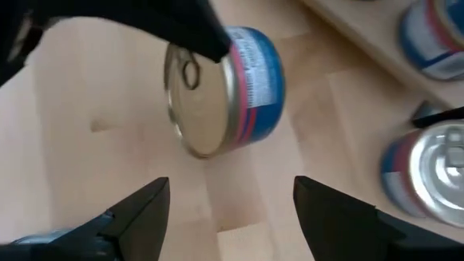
What direction should the gripper shift laterally to get closer to the blue-labelled tin at (430, 47)?
Answer:
right
Tell me whether the blue-labelled tin at (430, 47) needs to go down or up in the image to reach the red-labelled albacore tuna tin at (227, 94).
Answer:
down
Does 18 mm of forward motion undershoot the red-labelled albacore tuna tin at (227, 94), in terms of where the gripper's fingertips end up?
Answer:
yes
To put the red-labelled albacore tuna tin at (227, 94) where the blue-labelled tin at (430, 47) is, should it go right or left in the photo?
Answer:
right
In the direction the gripper is pointing, would moving 200 mm take the fingertips beyond the blue-labelled tin at (430, 47)?
Answer:
yes
